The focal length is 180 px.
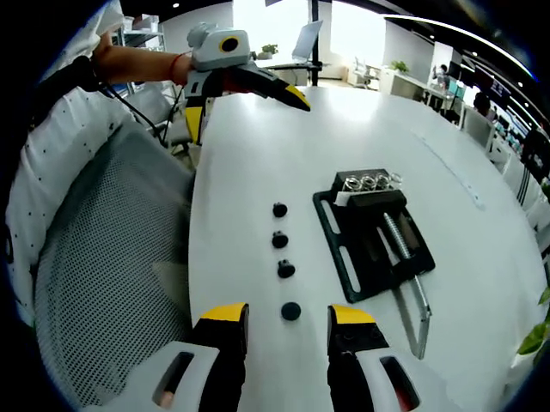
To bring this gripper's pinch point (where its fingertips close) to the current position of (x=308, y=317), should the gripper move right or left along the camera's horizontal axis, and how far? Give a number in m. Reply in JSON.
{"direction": "right", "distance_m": 0.020}

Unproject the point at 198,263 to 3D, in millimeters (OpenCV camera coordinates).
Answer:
(-102, 53, 197)

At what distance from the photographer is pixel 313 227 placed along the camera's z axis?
0.22m

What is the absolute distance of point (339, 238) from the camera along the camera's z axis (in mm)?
209

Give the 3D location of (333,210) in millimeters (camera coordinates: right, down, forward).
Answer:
(65, -11, 234)

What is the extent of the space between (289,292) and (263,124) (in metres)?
0.38

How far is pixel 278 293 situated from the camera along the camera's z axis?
178mm

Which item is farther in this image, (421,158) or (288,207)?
(421,158)

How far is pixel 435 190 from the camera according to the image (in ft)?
0.86

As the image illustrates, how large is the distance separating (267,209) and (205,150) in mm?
214

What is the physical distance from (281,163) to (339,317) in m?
0.26

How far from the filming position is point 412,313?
0.15 m

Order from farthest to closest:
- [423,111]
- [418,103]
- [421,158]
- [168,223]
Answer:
[418,103] > [423,111] > [421,158] > [168,223]

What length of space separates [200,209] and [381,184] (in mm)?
247

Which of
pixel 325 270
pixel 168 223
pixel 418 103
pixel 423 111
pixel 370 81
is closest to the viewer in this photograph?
pixel 325 270

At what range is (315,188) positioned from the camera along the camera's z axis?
0.26 m

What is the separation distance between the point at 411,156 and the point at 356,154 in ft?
0.50

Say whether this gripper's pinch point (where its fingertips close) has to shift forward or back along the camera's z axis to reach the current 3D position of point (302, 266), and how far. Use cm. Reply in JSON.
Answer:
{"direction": "forward", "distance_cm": 6.9}

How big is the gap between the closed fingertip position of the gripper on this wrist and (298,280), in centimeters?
6.1

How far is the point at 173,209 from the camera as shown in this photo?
0.776 feet

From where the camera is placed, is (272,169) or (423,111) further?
(423,111)

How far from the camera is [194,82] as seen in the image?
167 mm

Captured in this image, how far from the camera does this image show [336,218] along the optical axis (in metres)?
0.23

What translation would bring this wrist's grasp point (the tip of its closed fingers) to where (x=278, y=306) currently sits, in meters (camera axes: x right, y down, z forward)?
(-0.009, 0.027, 0.044)

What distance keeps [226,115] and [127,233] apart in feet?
1.42

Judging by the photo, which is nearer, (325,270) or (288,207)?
(325,270)

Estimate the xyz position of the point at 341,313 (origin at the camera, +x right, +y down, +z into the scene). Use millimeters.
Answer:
(32, 52, 87)
